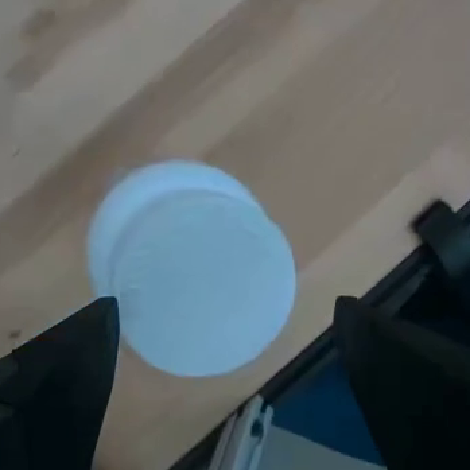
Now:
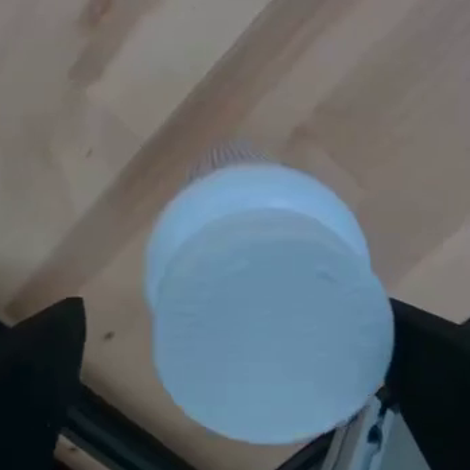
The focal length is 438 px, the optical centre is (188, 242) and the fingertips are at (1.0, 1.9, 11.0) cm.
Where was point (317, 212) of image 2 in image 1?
[240, 197]
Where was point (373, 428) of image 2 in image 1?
[256, 423]
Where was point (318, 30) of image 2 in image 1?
[234, 68]
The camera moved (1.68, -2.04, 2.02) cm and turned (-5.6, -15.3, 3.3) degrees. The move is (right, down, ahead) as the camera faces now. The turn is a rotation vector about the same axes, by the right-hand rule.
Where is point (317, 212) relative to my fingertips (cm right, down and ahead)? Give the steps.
In image 1: (240, 197)
Lens distortion: small
Corrected for the turn = (240, 197) rotated by (5.6, 15.3, -3.3) degrees = (363, 141)
Disparity in y = 141 - 212 = -71 px
Pixels from centre = 141 - 242 = -101 px
Depth = (focal length · move down - pixels from centre · move ahead) / disparity = (438 · (-2.04) - (-101) · 2.02) / (-71) = (-893.52 - (-204.02)) / (-71) = -689.5 / (-71) = 9.7 cm
Right of the camera = (x - centre x) · depth / focal length = (317 - 188) · 9.7 / 438 = 2.9 cm
Down from the camera = (y - centre y) · depth / focal length = (212 - 242) · 9.7 / 438 = -0.7 cm
Offset = (right, down, depth) - fingertips = (2.9, -0.7, 9.7) - (1.0, 1.9, 11.0) = (1.9, -2.6, -1.3) cm
Between the fingers? no
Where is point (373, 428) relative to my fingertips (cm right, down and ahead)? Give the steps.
In image 1: (256, 423)
Lens distortion: small
Corrected for the turn = (256, 423) rotated by (5.6, 15.3, -3.3) degrees = (389, 379)
Disparity in y = 379 - 428 = -49 px
Pixels from centre = 379 - 242 = 137 px
Depth = (focal length · move down - pixels from centre · move ahead) / disparity = (438 · (-2.04) - 137 · 2.02) / (-49) = (-893.52 - 276.74) / (-49) = -1170.26 / (-49) = 23.9 cm
Right of the camera ≈ 10.2 cm
Down from the camera ≈ 10.3 cm
Offset = (right, down, depth) - fingertips = (10.2, 10.3, 23.9) - (1.0, 1.9, 11.0) = (9.2, 8.4, 12.9) cm
Between the fingers? no
